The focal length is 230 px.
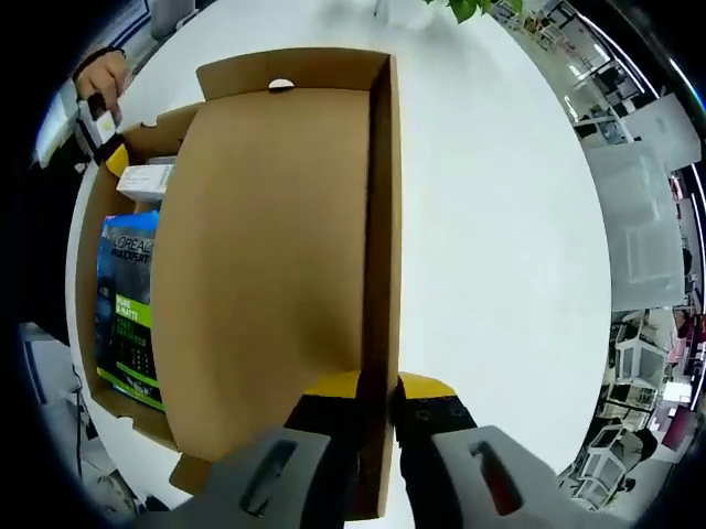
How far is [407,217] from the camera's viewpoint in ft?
0.79

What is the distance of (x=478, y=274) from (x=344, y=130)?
8.16 inches

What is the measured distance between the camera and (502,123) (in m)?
0.29

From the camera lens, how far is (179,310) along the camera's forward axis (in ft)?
0.39

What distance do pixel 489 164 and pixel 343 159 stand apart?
237 millimetres

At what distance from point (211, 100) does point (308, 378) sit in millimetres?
239

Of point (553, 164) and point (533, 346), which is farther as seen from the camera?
point (553, 164)

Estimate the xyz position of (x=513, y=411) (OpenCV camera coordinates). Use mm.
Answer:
(214, 210, 246)

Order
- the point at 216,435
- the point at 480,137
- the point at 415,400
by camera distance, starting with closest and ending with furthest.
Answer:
the point at 415,400 → the point at 216,435 → the point at 480,137

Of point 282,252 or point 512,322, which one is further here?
point 512,322

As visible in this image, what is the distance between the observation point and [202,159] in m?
0.13

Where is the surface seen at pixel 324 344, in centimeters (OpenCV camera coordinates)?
(-2.6, 4.5, 13.2)

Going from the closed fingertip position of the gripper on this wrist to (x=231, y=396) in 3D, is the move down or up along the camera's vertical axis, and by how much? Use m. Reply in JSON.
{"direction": "down", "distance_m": 0.032}

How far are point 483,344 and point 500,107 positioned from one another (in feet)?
1.33

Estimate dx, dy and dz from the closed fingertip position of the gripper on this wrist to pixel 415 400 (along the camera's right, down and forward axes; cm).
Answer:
(0.6, -0.6, -5.2)

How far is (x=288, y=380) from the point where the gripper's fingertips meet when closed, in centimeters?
6.3

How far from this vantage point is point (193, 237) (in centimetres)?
12.3

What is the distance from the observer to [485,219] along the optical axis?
0.26 meters

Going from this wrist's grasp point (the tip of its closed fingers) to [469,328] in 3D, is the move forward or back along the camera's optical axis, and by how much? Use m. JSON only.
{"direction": "forward", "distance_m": 0.114}

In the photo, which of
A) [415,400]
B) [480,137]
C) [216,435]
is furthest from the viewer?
[480,137]

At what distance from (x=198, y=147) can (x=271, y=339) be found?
0.16 m

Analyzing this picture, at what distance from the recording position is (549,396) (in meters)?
0.26

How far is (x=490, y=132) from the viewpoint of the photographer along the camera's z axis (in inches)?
11.10

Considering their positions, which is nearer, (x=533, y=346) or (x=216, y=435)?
(x=216, y=435)

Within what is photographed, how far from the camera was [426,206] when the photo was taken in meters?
0.24

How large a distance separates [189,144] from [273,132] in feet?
0.25

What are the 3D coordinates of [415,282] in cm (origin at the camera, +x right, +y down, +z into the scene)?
(4.8, 1.4, 23.5)
